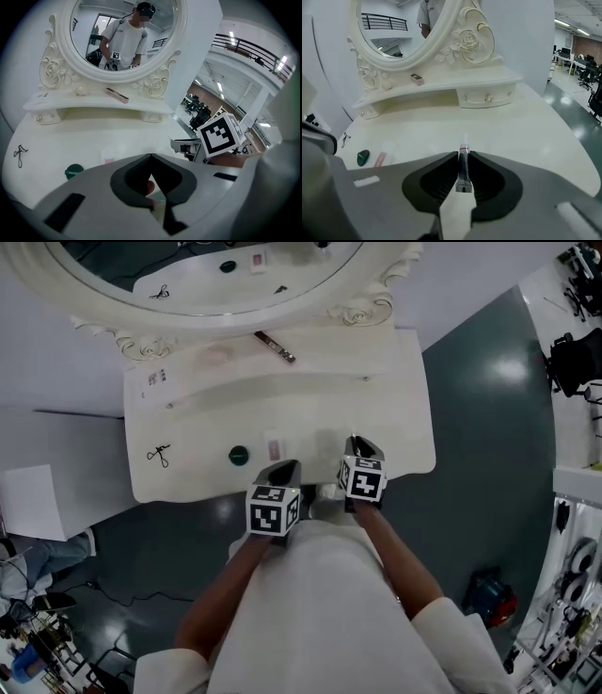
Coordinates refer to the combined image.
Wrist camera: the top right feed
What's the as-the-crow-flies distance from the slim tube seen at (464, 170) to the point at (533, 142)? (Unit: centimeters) Around 15.5 cm.
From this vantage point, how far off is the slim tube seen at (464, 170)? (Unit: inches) Around 4.2 in.
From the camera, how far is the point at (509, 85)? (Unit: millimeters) Around 195 mm.
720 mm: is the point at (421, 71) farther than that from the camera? No.
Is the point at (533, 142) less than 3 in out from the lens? No.
